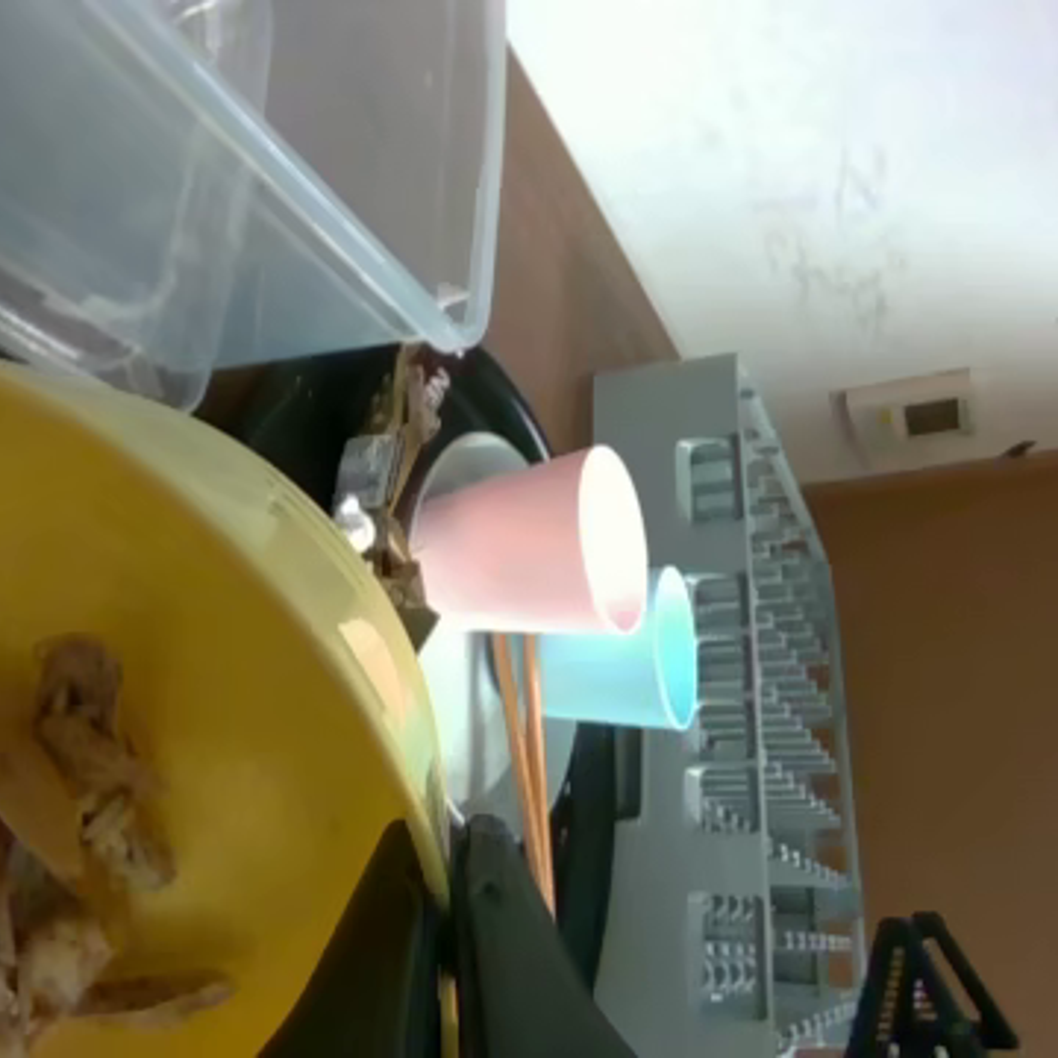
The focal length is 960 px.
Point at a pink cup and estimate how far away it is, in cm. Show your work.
Position in the image: (527, 542)
Endpoints: (511, 474), (555, 629)
Span in the image = √((555 − 511)² + (629 − 474)²) = 161 px
Physical span ≈ 6.3 cm
Distance from the camera = focal length × physical span ÷ span in the image = 960 × 6.3 ÷ 161 = 37.6 cm
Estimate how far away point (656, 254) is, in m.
0.81
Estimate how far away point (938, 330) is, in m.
0.89
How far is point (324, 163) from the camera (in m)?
0.31
